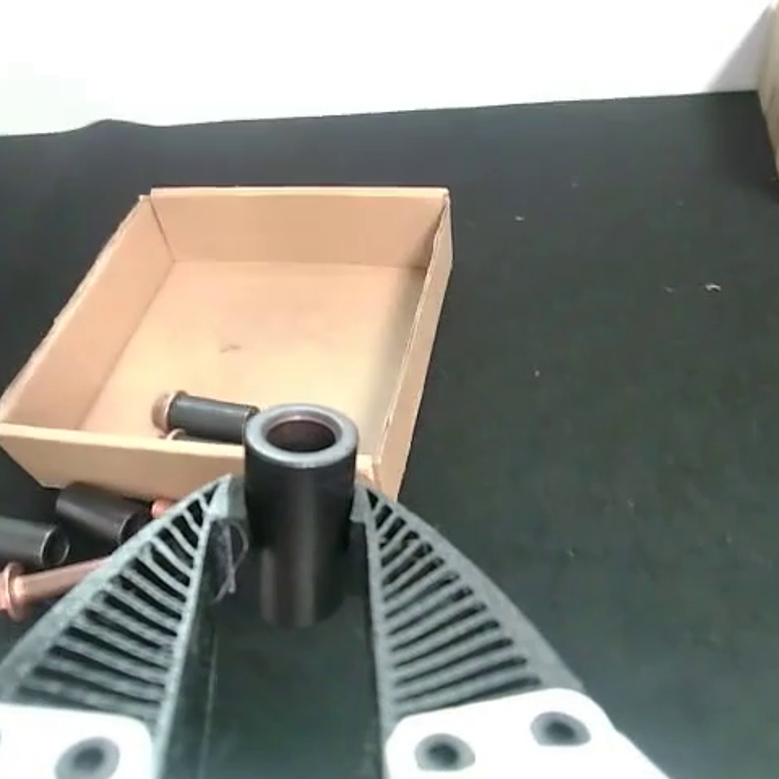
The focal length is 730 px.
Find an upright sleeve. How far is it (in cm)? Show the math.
Location: (301, 537)
Edges: (300, 404), (300, 627)
Size in the image = 627 − 404 = 223 px
Actual size ≈ 4.2 cm
Depth = focal length × actual size / size in the image = 730 × 4.2 / 223 = 13.7 cm
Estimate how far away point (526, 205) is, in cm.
39.9
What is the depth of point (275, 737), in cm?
23.2
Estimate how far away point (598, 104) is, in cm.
45.7
